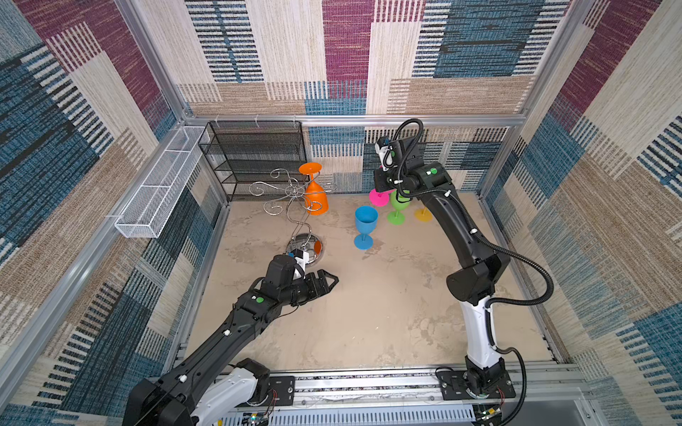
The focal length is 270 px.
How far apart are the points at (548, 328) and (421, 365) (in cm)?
46.3
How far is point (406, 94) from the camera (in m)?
0.93
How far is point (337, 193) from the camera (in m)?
1.28
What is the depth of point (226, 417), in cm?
71.1
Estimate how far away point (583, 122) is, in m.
0.75
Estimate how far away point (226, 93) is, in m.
0.90
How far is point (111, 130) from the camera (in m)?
0.66
